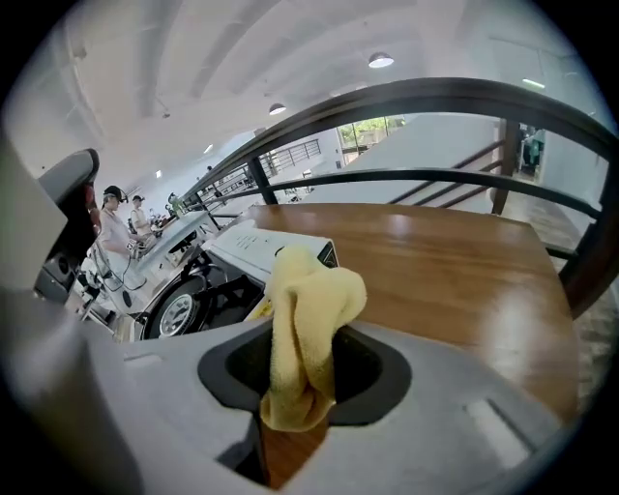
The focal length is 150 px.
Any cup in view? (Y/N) N.
